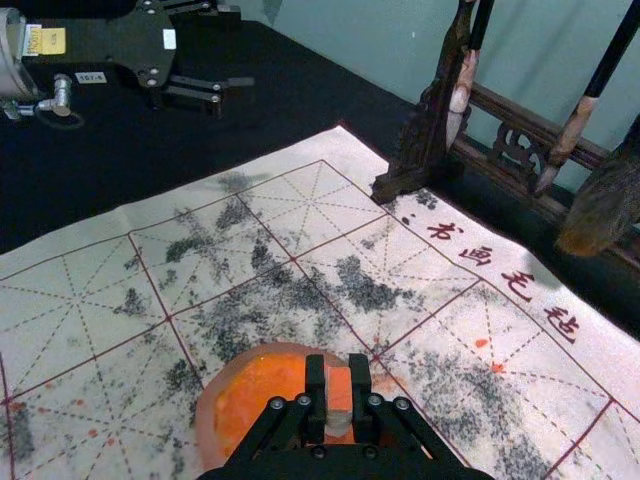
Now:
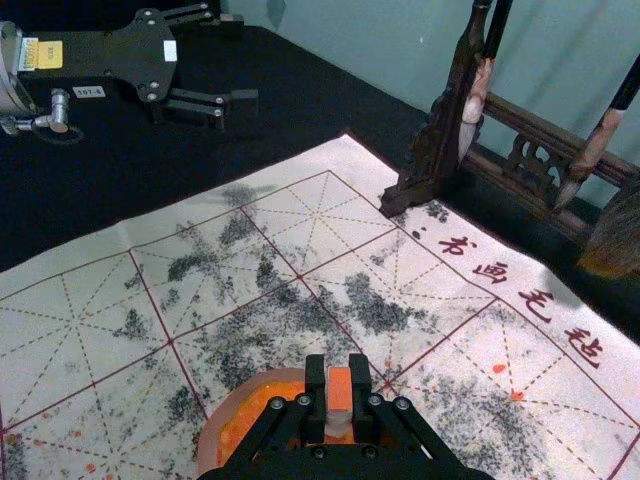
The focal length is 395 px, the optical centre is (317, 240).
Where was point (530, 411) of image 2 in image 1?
[509, 381]
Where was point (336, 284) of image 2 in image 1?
[328, 266]
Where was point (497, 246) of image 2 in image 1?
[482, 231]
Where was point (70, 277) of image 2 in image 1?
[71, 258]
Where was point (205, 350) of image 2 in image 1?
[202, 326]
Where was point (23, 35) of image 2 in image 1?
[27, 22]
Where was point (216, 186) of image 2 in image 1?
[213, 174]
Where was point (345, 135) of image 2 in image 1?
[338, 126]
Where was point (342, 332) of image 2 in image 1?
[333, 310]
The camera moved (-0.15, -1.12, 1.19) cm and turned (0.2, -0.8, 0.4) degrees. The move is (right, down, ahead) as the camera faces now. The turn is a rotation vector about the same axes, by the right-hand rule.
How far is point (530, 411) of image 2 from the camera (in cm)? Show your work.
Match in image 1: (509, 381)
Lens distortion: small
Without the rotation = (509, 381) rotated by (-0.2, 0.8, -0.4) degrees = (517, 382)
Parallax in y = 382 - 411 = -29 px
Pixels from centre = 382 - 240 = 142 px
Depth = (focal length × move down - pixels from centre × move ahead) / parallax = (395 × (-1.12) - 142 × 1.19) / (-29) = (-442.4 - 168.98) / (-29) = -611.38 / (-29) = 21.1 cm
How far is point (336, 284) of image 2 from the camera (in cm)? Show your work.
Match in image 1: (328, 266)
Lens distortion: small
Without the rotation = (328, 266) rotated by (-0.2, 0.8, -0.4) degrees = (334, 267)
Parallax in y = 267 - 284 = -17 px
Pixels from centre = 267 - 240 = 27 px
Depth = (focal length × move down - pixels from centre × move ahead) / parallax = (395 × (-1.12) - 27 × 1.19) / (-17) = (-442.4 - 32.13) / (-17) = -474.53 / (-17) = 27.9 cm
